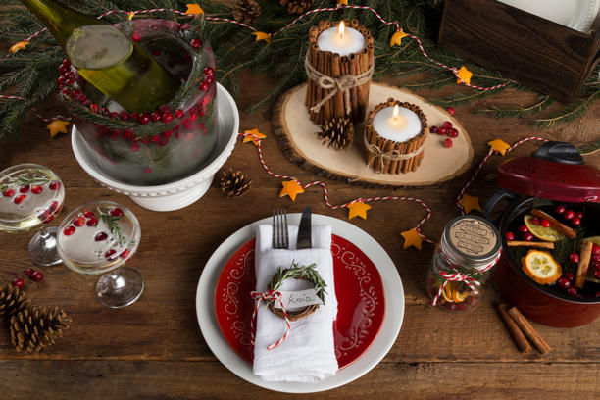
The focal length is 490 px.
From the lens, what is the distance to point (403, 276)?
0.95 metres

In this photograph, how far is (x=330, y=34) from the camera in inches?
41.5

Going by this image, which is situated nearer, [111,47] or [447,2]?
[111,47]

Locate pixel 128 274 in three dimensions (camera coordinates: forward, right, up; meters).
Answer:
(0.96, -0.33, -0.14)

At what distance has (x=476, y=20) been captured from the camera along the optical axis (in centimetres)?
118

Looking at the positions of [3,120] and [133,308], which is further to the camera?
[3,120]

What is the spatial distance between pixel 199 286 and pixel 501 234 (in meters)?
0.54

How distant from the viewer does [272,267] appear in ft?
2.84

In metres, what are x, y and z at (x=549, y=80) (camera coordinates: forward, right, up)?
(1.17, 0.59, 0.28)

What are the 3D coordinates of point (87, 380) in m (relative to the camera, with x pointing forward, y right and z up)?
(0.84, -0.36, -0.31)

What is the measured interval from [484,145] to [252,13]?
27.2 inches

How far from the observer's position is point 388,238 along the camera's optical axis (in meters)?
1.00

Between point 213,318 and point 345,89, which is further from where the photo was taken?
point 345,89

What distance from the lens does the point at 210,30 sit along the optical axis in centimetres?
132

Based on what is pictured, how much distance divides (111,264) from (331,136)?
537mm

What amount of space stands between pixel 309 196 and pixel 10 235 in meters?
0.62

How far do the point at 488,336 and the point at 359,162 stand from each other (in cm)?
45

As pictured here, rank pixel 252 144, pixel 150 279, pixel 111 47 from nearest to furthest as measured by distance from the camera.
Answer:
pixel 111 47, pixel 150 279, pixel 252 144

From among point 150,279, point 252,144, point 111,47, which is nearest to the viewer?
point 111,47

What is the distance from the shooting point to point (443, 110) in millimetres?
1184

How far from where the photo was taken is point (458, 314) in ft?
2.96

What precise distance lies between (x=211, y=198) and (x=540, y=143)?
0.75 m

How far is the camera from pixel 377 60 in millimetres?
1265
